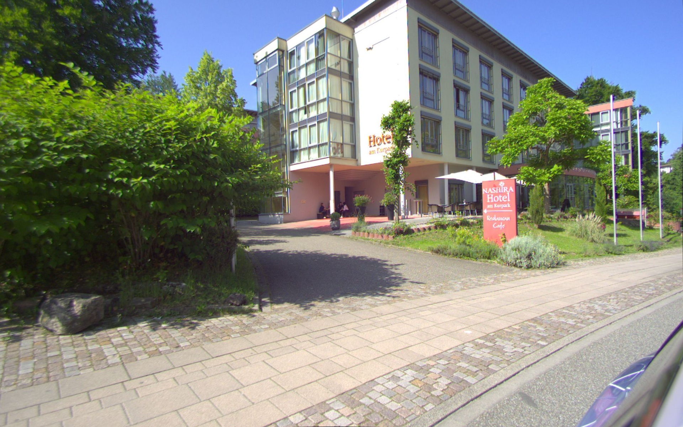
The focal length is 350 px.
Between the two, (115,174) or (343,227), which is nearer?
(115,174)

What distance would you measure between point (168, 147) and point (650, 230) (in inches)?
1111

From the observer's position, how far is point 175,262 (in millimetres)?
6040

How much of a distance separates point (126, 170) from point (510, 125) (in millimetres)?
23438

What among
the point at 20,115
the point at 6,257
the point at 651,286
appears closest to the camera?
the point at 20,115

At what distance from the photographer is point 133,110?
5.09 m

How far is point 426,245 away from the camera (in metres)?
12.5

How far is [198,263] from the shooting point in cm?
612

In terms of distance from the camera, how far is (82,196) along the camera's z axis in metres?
4.96

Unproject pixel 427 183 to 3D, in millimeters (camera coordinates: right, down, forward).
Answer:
(6652, -1877, 26014)

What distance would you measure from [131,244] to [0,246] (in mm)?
1806

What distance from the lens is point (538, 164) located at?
24.8m

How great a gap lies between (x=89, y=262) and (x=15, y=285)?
0.99 metres

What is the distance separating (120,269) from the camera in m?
5.64

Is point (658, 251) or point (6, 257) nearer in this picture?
point (6, 257)

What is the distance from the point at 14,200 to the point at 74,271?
1699 millimetres

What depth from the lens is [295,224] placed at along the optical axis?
23458 millimetres

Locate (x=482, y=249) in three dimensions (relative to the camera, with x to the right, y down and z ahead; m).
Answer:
(4.47, 1.19, 10.84)

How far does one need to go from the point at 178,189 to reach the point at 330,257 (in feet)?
16.9

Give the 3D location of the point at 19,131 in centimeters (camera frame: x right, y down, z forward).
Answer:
(-397, -93, 441)

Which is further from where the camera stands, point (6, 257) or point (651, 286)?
point (651, 286)

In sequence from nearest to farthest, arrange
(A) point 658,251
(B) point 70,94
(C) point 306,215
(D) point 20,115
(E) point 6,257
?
(B) point 70,94, (D) point 20,115, (E) point 6,257, (A) point 658,251, (C) point 306,215

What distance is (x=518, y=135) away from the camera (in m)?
21.7
